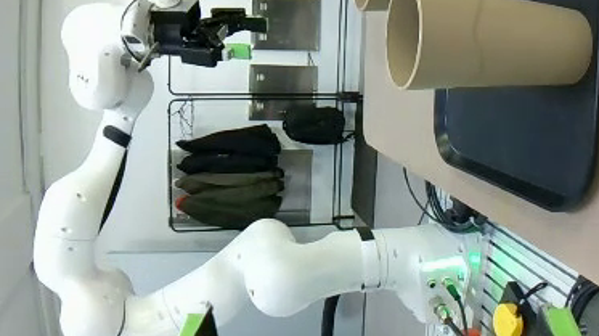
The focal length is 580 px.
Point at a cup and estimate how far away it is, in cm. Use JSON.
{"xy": [453, 37], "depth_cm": 40.7}
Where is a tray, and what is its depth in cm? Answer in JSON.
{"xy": [525, 139], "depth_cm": 56.4}
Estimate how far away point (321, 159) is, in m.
4.39
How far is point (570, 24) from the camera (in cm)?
44.7
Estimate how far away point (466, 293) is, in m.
0.97
